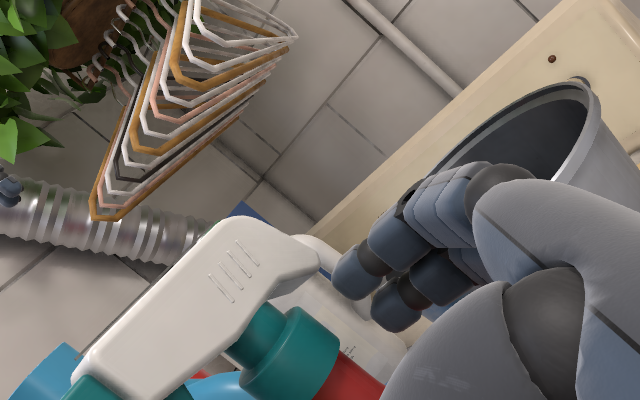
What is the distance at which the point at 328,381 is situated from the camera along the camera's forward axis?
0.157 metres

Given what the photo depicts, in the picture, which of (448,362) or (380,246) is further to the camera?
(380,246)

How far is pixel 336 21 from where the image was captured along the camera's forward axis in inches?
38.00

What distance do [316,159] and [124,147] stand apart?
61.8 centimetres

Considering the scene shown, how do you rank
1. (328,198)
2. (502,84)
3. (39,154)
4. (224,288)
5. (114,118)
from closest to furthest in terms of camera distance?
1. (224,288)
2. (502,84)
3. (39,154)
4. (114,118)
5. (328,198)

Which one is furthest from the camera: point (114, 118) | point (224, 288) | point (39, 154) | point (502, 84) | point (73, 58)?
point (114, 118)

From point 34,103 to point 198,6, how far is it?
668 mm

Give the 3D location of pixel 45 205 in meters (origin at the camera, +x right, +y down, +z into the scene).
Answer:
(-0.454, 0.009, 0.798)

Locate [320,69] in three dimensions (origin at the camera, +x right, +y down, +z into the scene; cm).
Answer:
(0.1, -28.1, 103.8)

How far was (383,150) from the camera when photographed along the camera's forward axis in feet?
3.595

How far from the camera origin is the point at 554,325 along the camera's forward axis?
6.4 centimetres

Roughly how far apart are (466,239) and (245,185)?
1129 millimetres

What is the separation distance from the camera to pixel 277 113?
3.758ft

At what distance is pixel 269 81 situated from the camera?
1103mm

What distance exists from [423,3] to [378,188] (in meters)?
0.388

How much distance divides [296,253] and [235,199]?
1.027 m

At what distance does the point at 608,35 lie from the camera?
49.0 centimetres

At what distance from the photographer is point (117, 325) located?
5.13 inches

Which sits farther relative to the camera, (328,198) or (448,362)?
(328,198)

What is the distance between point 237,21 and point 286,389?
0.745 metres

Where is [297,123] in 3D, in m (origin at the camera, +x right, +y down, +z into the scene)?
(-0.053, -0.181, 1.141)

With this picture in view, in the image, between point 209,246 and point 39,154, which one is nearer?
point 209,246

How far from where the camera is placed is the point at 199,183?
3.782ft
